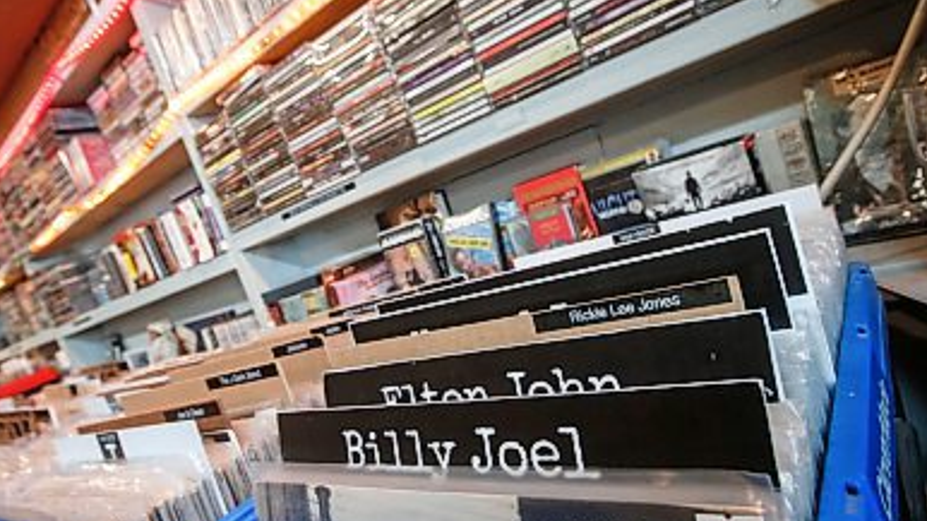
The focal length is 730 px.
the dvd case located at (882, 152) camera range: 72 cm
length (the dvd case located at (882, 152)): 17 cm
